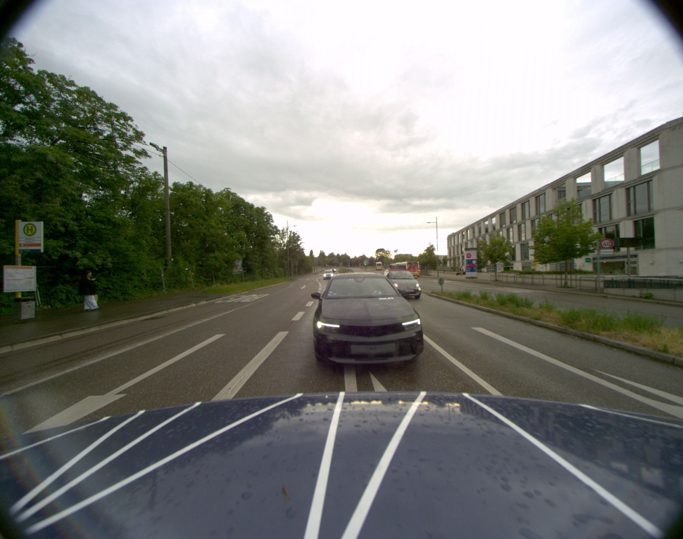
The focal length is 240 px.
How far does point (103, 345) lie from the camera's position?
20.4ft

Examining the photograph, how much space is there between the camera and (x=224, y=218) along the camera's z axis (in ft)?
101

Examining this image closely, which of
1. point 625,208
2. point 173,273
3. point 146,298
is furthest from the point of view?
point 625,208

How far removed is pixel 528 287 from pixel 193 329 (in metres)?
23.0

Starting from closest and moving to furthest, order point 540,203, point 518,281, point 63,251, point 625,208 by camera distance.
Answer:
point 63,251
point 518,281
point 625,208
point 540,203

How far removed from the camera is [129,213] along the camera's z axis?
1694 centimetres

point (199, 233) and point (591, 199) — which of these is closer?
point (199, 233)

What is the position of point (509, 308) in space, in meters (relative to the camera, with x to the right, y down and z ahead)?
(6.10, 1.31, 8.79)

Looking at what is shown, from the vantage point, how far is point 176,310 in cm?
1120

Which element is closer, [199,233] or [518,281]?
[199,233]

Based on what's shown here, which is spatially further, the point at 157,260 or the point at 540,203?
the point at 540,203

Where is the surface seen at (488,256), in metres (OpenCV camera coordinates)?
(15.31, -1.67, 25.13)

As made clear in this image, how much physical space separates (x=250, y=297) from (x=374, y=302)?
13.5 metres

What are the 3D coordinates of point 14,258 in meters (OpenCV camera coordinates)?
(-12.80, -0.52, 9.36)

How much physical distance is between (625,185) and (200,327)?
43607mm

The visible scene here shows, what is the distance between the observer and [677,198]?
75.8 feet

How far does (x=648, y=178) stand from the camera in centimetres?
2532

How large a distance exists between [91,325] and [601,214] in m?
48.7

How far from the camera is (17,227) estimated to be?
9.51 m

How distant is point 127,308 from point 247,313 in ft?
20.9

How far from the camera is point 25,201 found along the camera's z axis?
881cm

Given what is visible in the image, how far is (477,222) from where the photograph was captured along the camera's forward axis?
6830cm

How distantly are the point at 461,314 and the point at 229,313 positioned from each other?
9.31 metres
